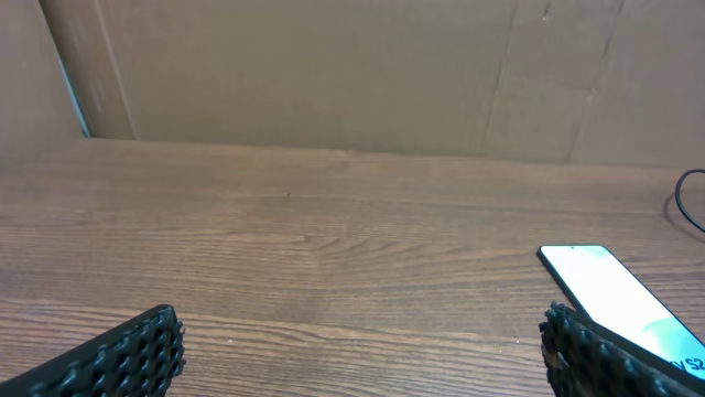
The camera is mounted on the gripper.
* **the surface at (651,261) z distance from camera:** 380 millimeters
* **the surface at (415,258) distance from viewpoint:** 379 millimeters
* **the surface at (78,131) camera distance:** 664 millimeters
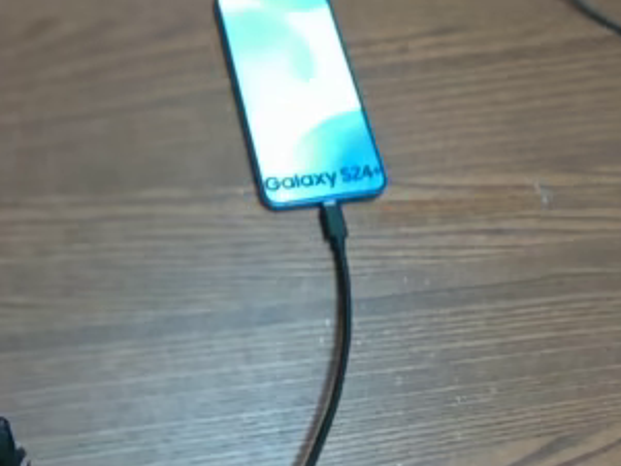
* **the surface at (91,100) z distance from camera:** 386 millimeters
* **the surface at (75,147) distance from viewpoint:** 371 millimeters
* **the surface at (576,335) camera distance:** 386 millimeters
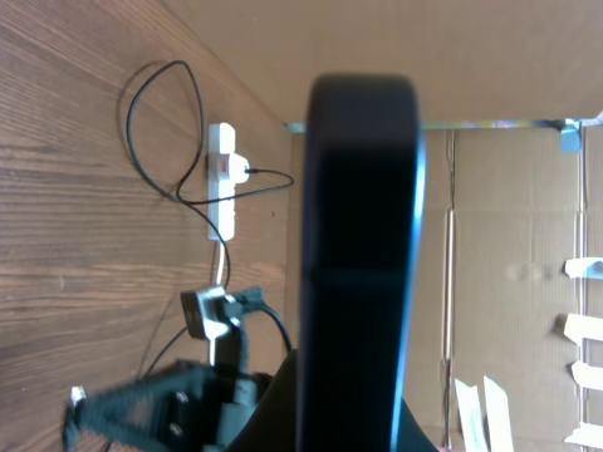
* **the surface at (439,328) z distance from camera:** 1042 millimeters
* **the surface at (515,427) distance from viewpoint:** 977 millimeters
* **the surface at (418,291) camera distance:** 1061 millimeters
